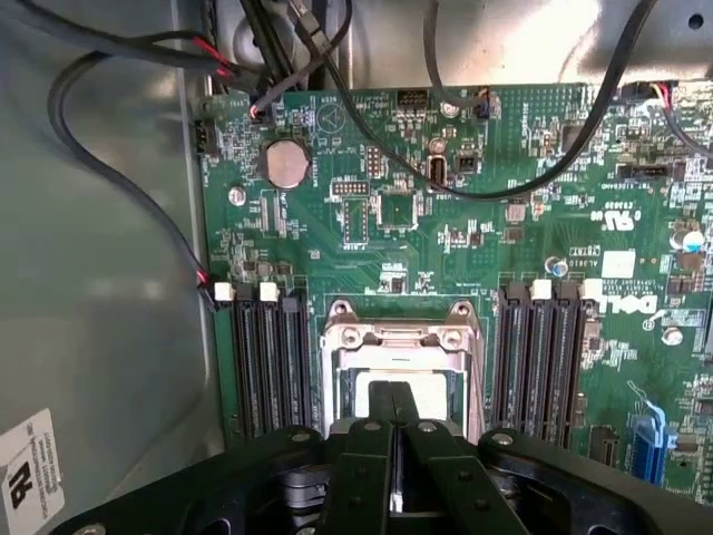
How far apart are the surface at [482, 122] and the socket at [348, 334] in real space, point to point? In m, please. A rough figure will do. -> approximately 0.11 m
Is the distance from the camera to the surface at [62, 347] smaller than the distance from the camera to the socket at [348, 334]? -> yes
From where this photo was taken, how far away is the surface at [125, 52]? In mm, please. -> approximately 113 mm
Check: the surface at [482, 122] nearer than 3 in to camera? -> no
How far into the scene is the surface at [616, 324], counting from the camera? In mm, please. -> approximately 196 mm
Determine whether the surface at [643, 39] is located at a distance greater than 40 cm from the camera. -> no
